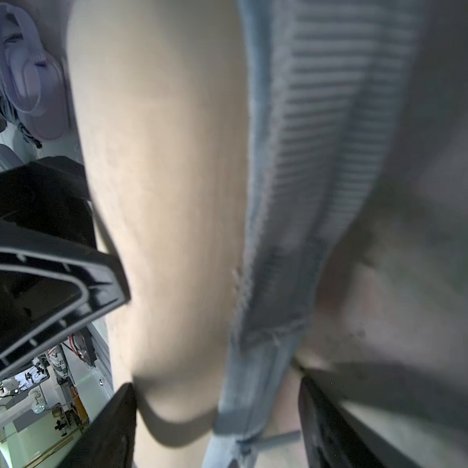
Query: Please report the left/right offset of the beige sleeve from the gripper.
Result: Left: 1.1 centimeters.
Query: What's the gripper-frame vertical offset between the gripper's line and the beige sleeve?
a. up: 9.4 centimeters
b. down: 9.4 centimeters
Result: a. up: 9.4 centimeters
